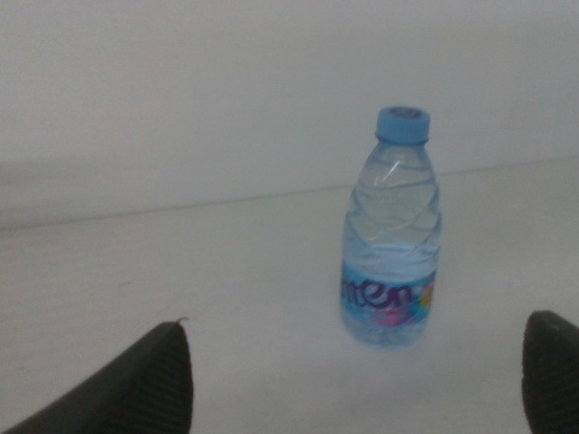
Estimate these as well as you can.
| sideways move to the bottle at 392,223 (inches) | 1.1 right |
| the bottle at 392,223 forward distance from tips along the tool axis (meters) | 0.204 |
